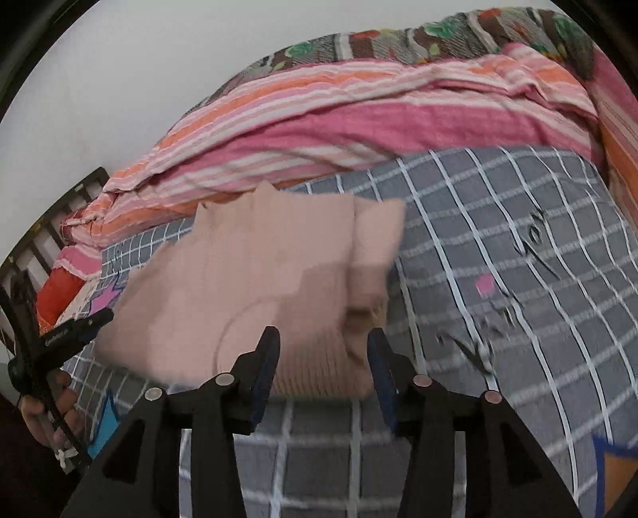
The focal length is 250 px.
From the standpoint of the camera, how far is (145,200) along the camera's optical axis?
16.46 inches

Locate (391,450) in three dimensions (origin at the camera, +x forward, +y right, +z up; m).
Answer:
(0.101, 0.036, -0.094)

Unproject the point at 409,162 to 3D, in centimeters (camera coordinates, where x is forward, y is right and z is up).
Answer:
(26.1, 10.2, 13.0)

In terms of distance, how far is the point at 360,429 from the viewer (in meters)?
0.12

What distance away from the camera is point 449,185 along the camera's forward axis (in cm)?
23.2

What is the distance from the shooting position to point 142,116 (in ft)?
1.85

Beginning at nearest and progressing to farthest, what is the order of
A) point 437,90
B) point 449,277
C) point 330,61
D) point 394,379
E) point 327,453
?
point 394,379, point 327,453, point 449,277, point 437,90, point 330,61

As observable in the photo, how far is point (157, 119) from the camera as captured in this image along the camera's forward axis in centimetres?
57.1

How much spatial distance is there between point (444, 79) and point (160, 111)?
823 mm

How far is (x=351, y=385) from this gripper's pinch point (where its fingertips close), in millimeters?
35

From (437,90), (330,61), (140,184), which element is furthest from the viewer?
(140,184)

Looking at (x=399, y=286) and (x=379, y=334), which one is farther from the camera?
(x=399, y=286)

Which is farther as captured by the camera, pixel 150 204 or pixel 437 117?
pixel 150 204

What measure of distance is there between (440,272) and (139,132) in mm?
1038

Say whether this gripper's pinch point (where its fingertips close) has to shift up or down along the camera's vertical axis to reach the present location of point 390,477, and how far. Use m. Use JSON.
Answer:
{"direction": "down", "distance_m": 0.068}

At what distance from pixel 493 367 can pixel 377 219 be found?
166 mm

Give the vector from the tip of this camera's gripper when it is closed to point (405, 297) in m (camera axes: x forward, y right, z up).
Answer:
(0.051, 0.062, 0.017)

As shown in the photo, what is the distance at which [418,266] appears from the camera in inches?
7.91

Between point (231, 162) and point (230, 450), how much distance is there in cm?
38.4

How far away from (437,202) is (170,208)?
0.47m

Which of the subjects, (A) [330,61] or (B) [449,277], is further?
(A) [330,61]

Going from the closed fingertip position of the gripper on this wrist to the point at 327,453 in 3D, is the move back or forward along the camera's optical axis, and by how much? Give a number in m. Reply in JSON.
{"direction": "back", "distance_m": 0.020}

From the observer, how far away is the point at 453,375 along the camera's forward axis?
12.1 cm

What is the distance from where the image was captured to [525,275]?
0.16 meters

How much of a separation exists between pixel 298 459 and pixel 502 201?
282 millimetres

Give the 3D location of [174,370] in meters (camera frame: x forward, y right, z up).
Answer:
(0.165, -0.125, -0.083)

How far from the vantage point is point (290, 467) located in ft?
0.35
